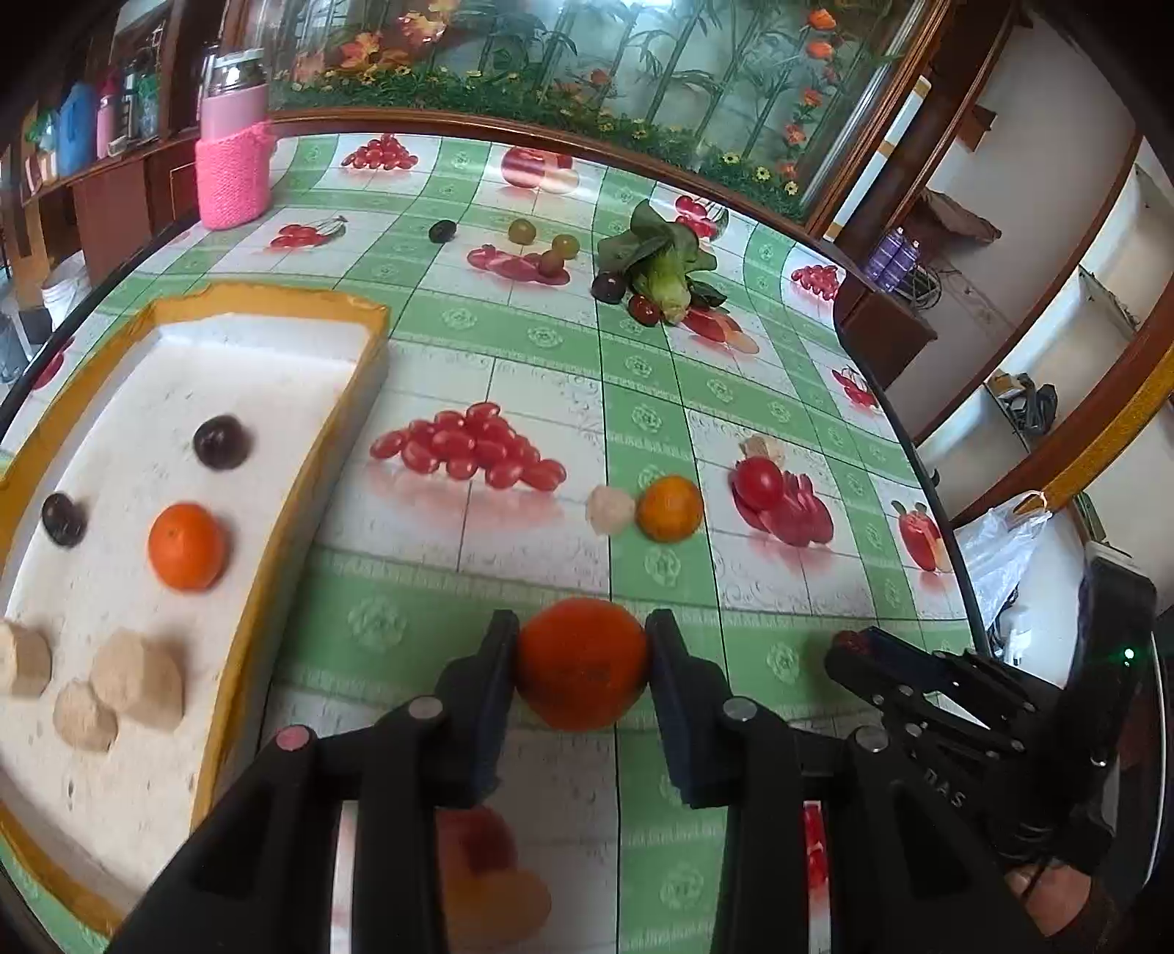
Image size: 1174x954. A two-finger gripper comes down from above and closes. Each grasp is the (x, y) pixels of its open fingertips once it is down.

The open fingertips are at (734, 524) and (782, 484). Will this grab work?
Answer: Yes

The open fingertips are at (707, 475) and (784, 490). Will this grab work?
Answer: Yes

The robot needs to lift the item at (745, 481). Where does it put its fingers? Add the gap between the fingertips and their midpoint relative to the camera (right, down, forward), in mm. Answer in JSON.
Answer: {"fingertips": [[723, 456], [781, 527]], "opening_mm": 55, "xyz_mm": [102, -8, 253]}

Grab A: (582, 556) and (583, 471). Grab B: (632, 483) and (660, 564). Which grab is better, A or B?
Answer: B

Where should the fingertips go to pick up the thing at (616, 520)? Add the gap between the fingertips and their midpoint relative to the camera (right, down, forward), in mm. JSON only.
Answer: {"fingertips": [[637, 479], [647, 563]], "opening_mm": 47, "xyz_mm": [30, 6, 214]}

